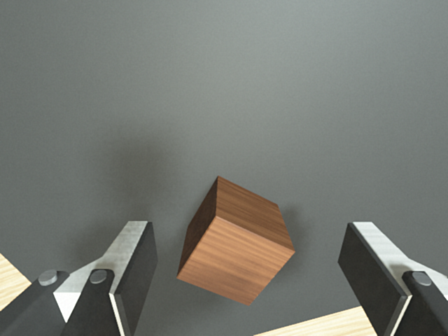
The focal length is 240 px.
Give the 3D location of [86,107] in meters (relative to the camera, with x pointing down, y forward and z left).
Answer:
(-0.031, 0.127, 0.072)

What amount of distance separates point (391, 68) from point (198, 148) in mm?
104

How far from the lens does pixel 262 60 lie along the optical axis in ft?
0.386

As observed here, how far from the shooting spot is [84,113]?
0.128 metres

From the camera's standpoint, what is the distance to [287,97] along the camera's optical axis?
124 mm

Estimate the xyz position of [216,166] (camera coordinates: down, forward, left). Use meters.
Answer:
(-0.001, 0.140, 0.004)

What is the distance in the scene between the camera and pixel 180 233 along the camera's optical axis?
15.9cm

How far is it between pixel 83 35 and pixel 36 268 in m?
0.159

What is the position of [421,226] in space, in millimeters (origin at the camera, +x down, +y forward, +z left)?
(38, 157, -127)

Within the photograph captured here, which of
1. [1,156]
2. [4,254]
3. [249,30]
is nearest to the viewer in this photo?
[249,30]

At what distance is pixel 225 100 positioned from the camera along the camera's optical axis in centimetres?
12.5

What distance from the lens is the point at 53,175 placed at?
0.467 ft

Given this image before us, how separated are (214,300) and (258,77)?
0.522 ft

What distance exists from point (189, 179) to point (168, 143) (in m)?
0.024

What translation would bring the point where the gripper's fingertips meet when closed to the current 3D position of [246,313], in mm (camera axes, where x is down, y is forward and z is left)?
(81, 85, -7)

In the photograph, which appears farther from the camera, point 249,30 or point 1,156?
point 1,156

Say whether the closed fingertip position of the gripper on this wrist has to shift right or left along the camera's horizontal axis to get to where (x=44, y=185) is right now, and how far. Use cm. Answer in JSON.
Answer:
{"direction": "left", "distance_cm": 11.7}

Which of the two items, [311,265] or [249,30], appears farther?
[311,265]

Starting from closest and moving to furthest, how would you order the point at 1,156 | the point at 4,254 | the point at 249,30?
the point at 249,30 < the point at 1,156 < the point at 4,254

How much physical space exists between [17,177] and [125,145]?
0.070m

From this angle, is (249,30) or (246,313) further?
(246,313)

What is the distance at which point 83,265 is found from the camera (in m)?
0.170

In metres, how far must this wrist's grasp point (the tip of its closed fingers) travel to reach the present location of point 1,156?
0.145

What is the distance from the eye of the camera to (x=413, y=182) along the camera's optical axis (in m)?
0.144

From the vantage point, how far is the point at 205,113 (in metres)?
0.128

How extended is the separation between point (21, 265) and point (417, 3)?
0.899 feet

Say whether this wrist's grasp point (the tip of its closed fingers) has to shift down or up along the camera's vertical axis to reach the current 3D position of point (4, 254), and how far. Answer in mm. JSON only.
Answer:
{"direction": "down", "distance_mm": 27}
